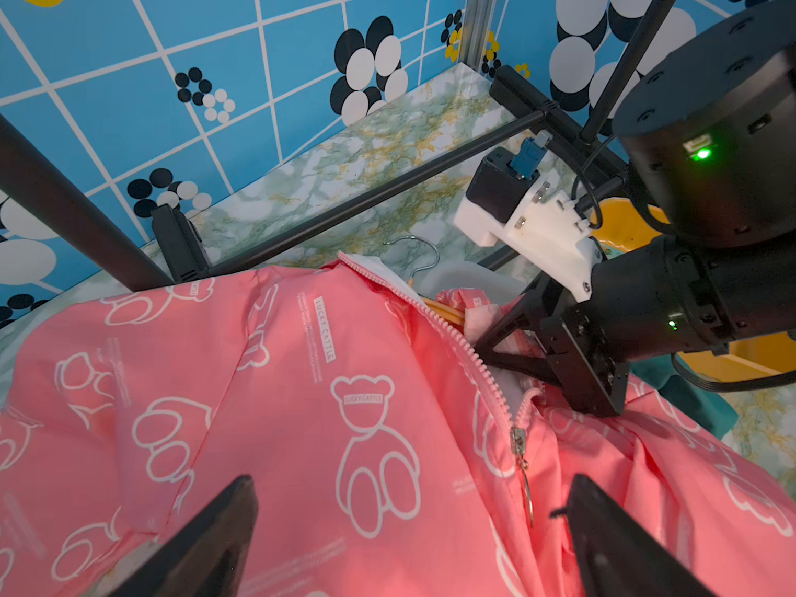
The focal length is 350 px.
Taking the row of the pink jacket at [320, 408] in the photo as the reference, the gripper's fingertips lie below it.
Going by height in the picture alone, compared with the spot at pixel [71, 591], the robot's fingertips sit higher.
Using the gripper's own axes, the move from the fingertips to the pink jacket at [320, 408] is 5 centimeters left, 5 centimeters down and 8 centimeters forward.
